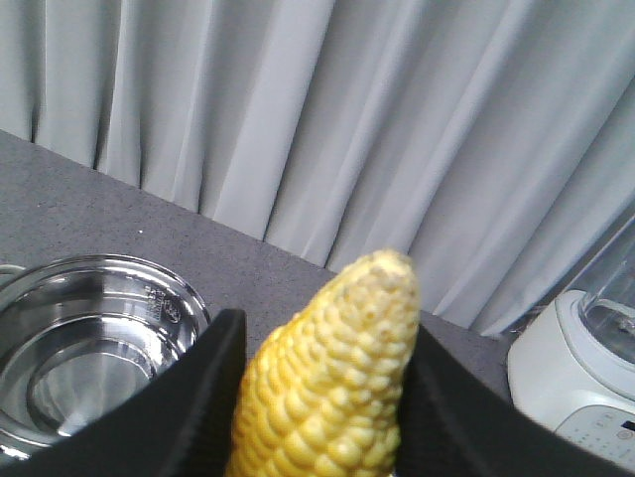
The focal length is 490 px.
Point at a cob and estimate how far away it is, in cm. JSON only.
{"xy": [320, 392], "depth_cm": 9.0}
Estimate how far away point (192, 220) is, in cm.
89.0
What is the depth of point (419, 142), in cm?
75.1
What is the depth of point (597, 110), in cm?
64.1
